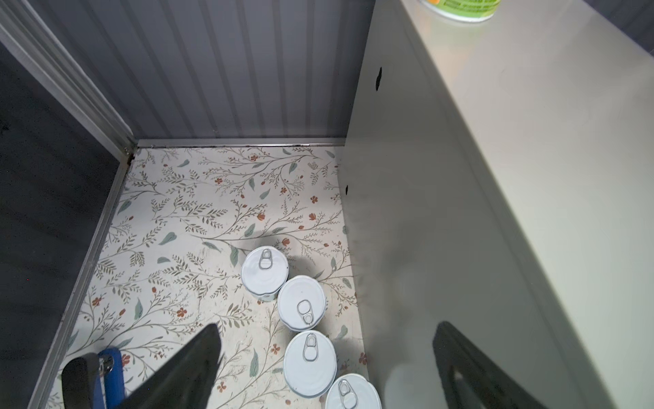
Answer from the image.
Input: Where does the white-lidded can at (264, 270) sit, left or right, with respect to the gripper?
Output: Left.
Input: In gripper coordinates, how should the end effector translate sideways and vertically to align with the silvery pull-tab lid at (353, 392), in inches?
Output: Go 1.4 in to the right and 10.2 in down.
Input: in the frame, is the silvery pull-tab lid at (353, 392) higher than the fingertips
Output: No.
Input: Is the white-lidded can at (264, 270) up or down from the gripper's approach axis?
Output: In the end effector's frame, pointing straight at the white-lidded can at (264, 270) requires the gripper to move down.
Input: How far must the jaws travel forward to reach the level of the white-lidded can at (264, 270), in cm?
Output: The white-lidded can at (264, 270) is 22.5 cm ahead.
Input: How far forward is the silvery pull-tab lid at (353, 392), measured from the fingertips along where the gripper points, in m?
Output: It's 0.107 m.
